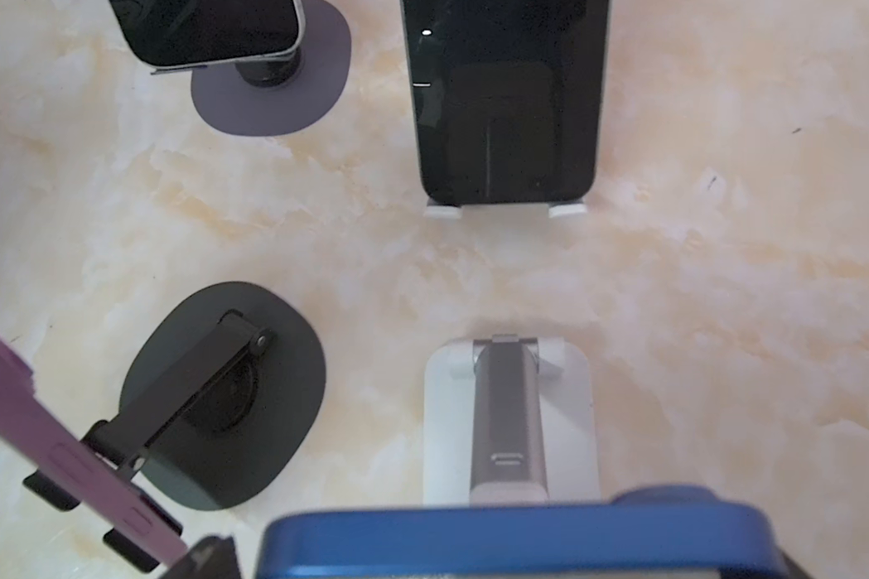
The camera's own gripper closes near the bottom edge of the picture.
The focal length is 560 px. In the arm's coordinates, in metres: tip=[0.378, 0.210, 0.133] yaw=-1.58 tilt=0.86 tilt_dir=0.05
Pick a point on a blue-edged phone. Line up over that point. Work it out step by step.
Blue-edged phone: at (513, 546)
Going straight down, the gripper lands at: (478, 567)
Offset right in the picture ≈ 0.006 m
Offset up in the picture ≈ 0.004 m
Picture right, in the arm's axes = (cos(yaw), sin(yaw)) = (cos(-1.58), sin(-1.58)) = (-0.009, -1.000)
Picture up, in the arm's axes = (-sin(yaw), cos(yaw)) = (1.000, -0.009)
Move = offset right · picture right + offset up · picture up = 0.006 · (-0.009, -1.000) + 0.004 · (1.000, -0.009) = (0.004, -0.006) m
Goal = tip + move = (0.378, 0.210) + (0.004, -0.006) = (0.382, 0.204) m
Distance to move = √(0.004² + (-0.006)²) = 0.007 m
Lined up to begin with (within 0.02 m)? 0.007 < 0.02, so yes
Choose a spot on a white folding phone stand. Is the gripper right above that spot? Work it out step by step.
White folding phone stand: at (509, 413)
Going straight down, the gripper lands at: (478, 567)
Offset right in the picture ≈ 0.005 m
Offset up in the picture ≈ 0.033 m
Picture right, in the arm's axes = (cos(yaw), sin(yaw)) = (cos(-1.58), sin(-1.58)) = (-0.009, -1.000)
Picture up, in the arm's axes = (-sin(yaw), cos(yaw)) = (1.000, -0.009)
Move = offset right · picture right + offset up · picture up = 0.005 · (-0.009, -1.000) + 0.033 · (1.000, -0.009) = (0.033, -0.005) m
Goal = tip + move = (0.378, 0.210) + (0.033, -0.005) = (0.411, 0.205) m
Distance to move = √(0.033² + (-0.005)²) = 0.033 m
Lined up (within 0.02 m)? 0.033 ≥ 0.02, so no
